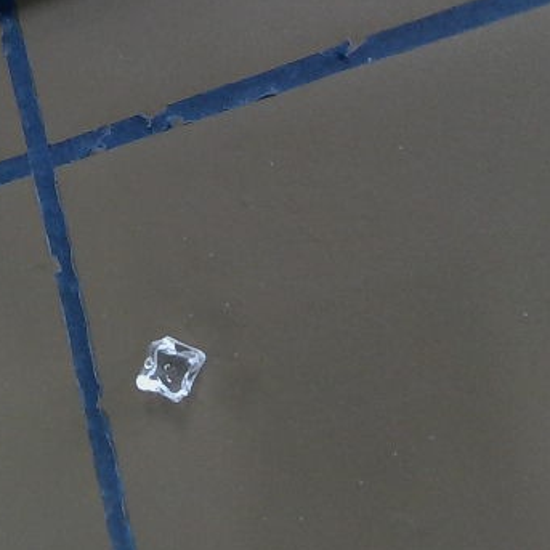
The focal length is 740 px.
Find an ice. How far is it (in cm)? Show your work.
Pixel: (172, 366)
Endpoints: (146, 359), (195, 379)
Apparent size = √((195 − 146)² + (379 − 359)²) = 53 px
True size ≈ 2.0 cm
Distance = focal length × true size ÷ apparent size = 740 × 2.0 ÷ 53 = 27.9 cm
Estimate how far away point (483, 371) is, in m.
0.256
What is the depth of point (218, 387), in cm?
28.4
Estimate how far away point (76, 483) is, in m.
0.299
